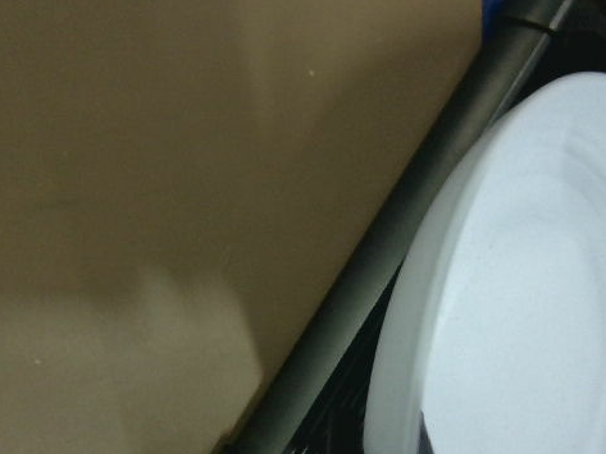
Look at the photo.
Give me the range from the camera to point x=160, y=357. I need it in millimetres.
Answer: The depth is 174 millimetres.
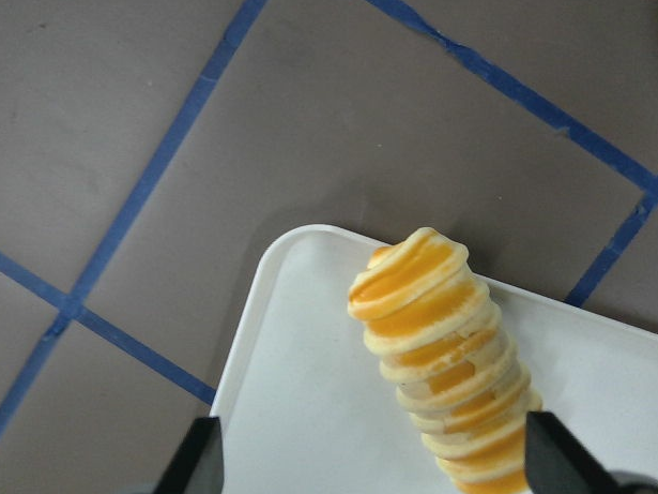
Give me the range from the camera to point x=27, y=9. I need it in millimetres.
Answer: The depth is 268 millimetres.
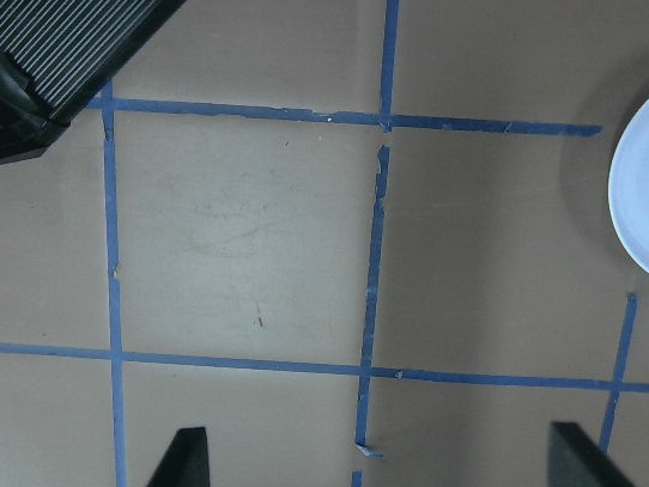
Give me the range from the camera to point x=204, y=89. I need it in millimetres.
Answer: The depth is 470 millimetres.
